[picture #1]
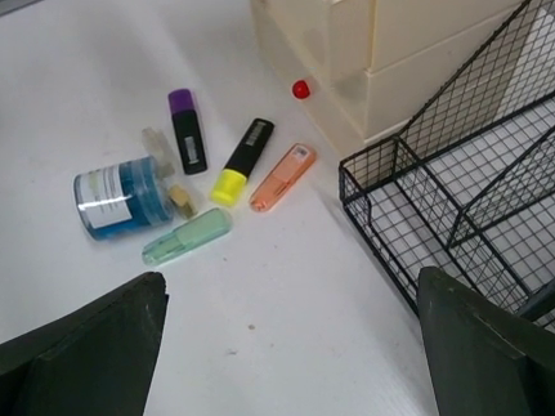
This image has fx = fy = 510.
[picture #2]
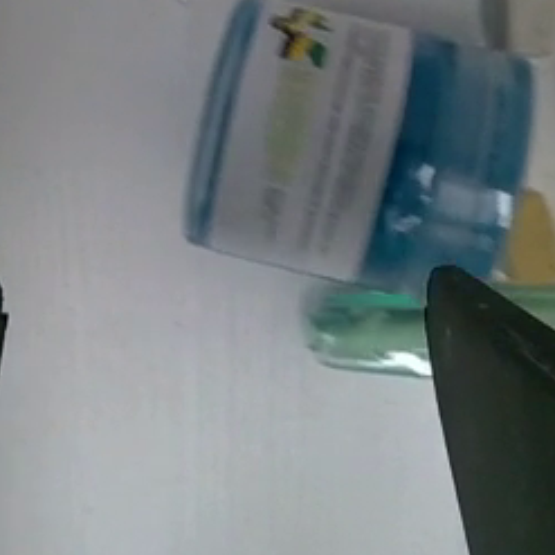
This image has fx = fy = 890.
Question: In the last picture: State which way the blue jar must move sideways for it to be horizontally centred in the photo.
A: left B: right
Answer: A: left

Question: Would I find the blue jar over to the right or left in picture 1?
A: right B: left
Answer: B: left

